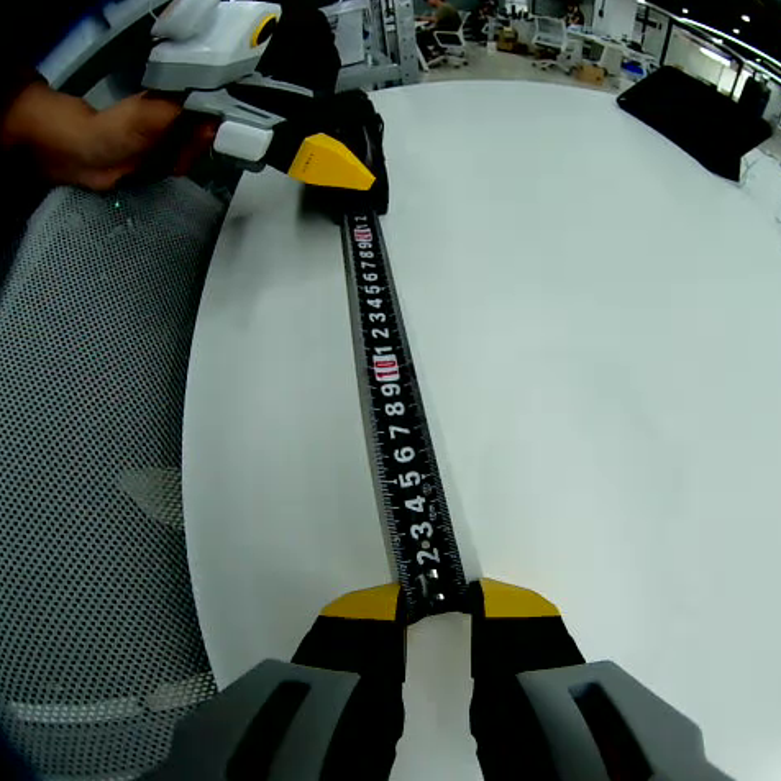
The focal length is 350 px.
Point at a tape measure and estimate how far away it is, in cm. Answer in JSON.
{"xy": [420, 534], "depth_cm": 11.3}
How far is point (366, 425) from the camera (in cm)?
15.1
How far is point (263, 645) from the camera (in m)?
0.113
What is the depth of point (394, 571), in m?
0.127
